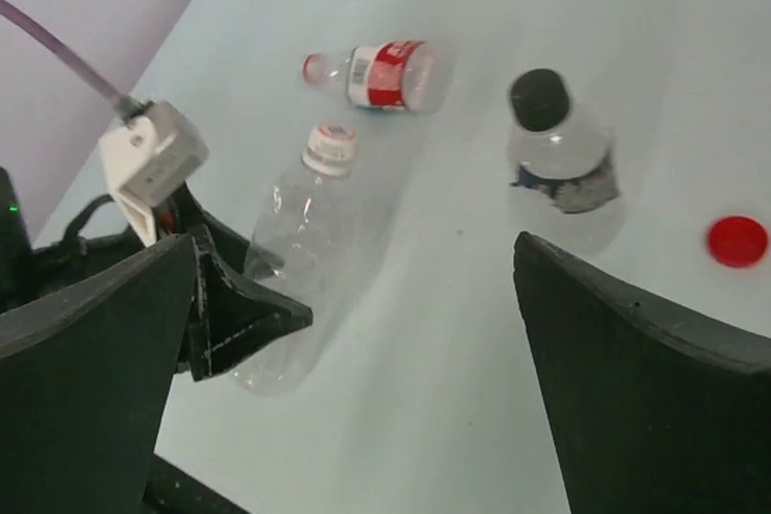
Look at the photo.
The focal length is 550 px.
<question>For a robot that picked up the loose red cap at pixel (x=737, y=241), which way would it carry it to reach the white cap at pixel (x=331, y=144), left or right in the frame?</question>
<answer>left</answer>
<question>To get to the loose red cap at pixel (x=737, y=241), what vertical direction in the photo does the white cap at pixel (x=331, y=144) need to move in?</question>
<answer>down</answer>
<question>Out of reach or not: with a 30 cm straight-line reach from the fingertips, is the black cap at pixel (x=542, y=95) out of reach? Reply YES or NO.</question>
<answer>NO</answer>
